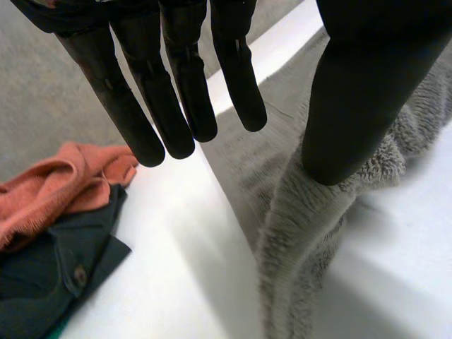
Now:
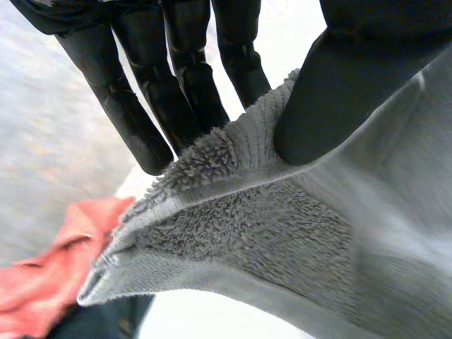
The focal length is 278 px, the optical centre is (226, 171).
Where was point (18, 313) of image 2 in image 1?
out of view
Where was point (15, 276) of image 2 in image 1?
out of view
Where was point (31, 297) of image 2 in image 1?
out of view
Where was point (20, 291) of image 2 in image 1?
out of view
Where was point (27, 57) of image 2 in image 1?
out of view
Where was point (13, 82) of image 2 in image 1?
out of view
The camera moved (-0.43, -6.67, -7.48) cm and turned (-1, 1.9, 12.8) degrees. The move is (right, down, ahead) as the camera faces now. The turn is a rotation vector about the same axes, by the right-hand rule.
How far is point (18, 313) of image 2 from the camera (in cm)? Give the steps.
In image 1: out of view, so can't triangulate
Estimated depth ~ 34.5 cm
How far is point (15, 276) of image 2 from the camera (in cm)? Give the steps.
In image 1: out of view, so can't triangulate
Estimated depth ~ 42.1 cm
